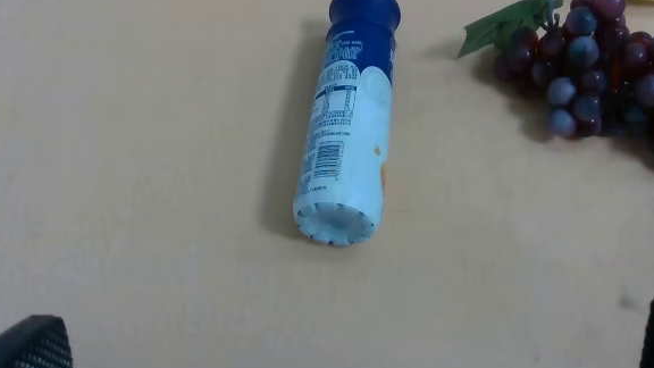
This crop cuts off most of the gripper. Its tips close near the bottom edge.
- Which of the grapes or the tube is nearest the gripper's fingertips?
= tube
